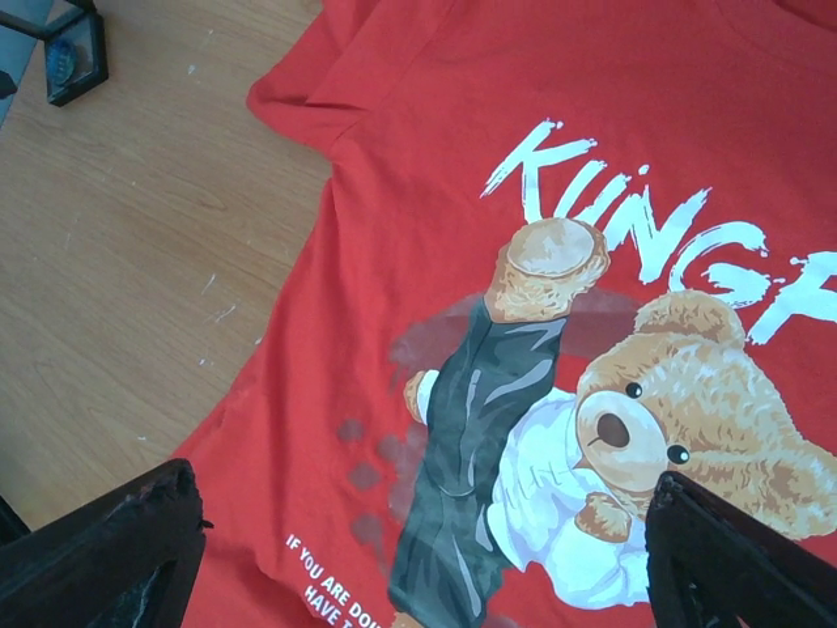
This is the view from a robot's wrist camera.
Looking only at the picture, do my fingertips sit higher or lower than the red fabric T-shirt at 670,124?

lower

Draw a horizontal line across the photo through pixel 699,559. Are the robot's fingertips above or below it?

above

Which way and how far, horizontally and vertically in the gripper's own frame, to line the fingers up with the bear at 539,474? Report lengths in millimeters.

64 millimeters right, then 140 millimeters down

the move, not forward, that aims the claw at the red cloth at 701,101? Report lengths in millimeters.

149 millimeters right, then 47 millimeters up

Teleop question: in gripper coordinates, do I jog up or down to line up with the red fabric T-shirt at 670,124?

up

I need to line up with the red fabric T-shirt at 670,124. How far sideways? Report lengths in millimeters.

134 millimeters right

